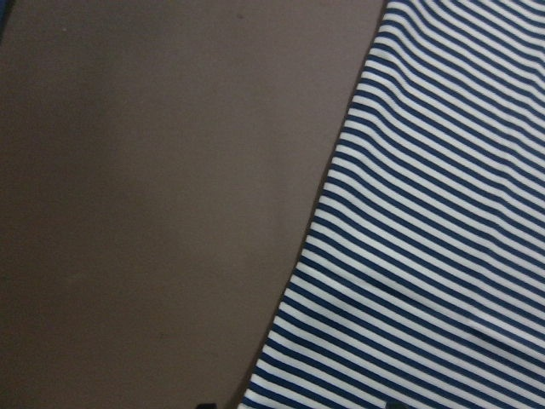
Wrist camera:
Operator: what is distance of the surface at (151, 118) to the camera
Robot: It's roughly 0.175m from the lens.
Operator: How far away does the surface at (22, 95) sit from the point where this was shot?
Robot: I'd say 0.169m.
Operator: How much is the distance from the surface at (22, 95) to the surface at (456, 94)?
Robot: I get 0.201m.
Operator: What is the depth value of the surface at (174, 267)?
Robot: About 0.172m.
